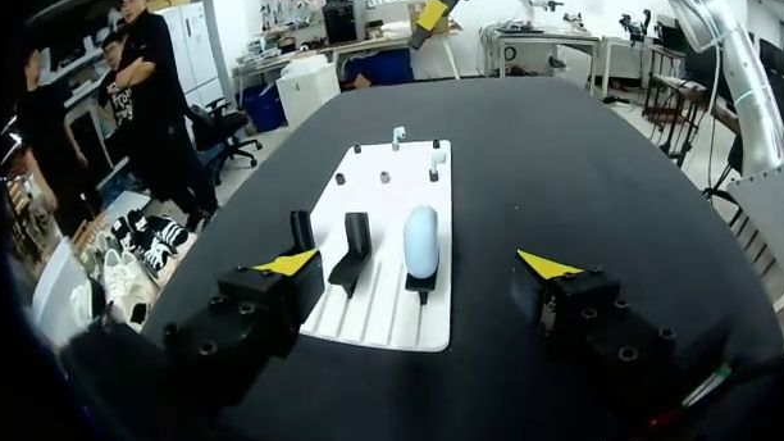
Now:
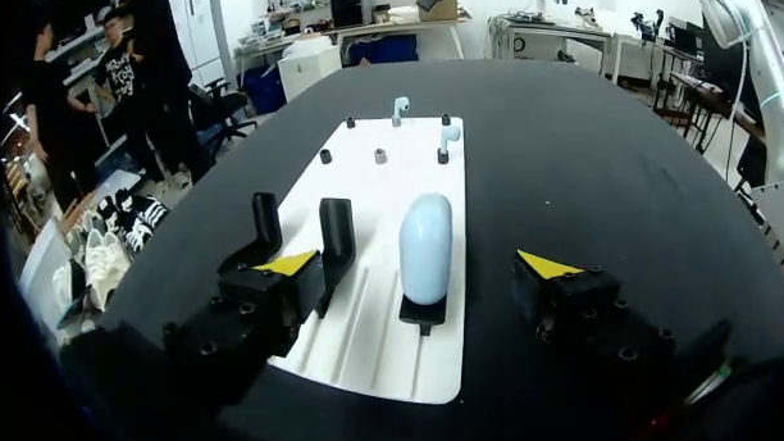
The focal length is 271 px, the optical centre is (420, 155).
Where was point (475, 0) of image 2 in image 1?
[465, 11]
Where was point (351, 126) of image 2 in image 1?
[358, 151]
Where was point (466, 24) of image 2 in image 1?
[458, 36]
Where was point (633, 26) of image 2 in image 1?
[621, 27]
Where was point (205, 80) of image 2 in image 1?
[205, 100]
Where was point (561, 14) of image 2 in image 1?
[550, 21]
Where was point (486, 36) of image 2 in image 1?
[477, 46]
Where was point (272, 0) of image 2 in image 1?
[267, 19]
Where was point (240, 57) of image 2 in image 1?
[238, 76]
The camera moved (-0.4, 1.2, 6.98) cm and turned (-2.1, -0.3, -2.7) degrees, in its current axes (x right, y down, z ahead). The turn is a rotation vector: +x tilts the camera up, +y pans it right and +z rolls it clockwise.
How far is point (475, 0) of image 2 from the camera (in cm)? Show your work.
Same point in image 1: (465, 11)
Lens distortion: too large to triangulate
Depth ≈ 258.7 cm
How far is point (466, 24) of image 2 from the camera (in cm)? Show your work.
Same point in image 1: (458, 36)
Lens distortion: too large to triangulate
Depth ≈ 275.0 cm
